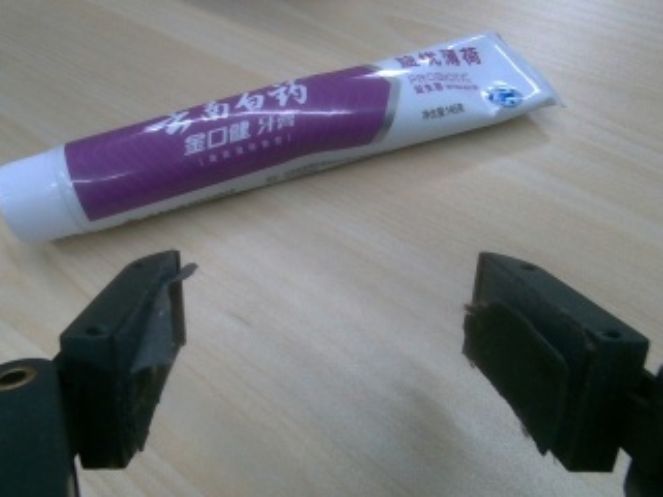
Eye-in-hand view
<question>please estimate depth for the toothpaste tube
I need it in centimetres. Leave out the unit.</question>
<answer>14.5</answer>
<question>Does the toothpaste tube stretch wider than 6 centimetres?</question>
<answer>No</answer>
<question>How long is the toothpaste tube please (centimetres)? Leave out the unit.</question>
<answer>18.9</answer>
